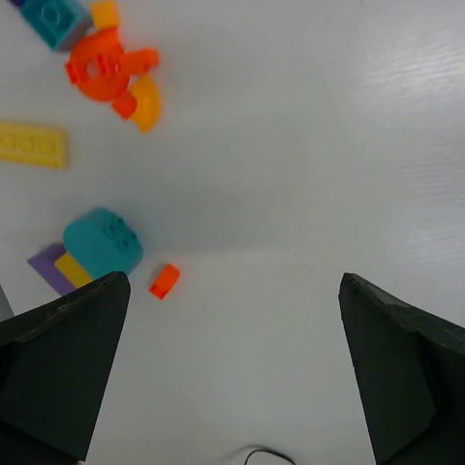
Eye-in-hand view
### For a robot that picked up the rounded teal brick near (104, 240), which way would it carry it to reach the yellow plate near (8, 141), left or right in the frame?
Left.

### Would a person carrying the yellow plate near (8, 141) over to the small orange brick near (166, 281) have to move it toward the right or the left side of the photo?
Right.

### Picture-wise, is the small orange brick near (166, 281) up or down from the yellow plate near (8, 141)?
Down.

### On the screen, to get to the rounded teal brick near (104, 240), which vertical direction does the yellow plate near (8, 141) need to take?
Down.

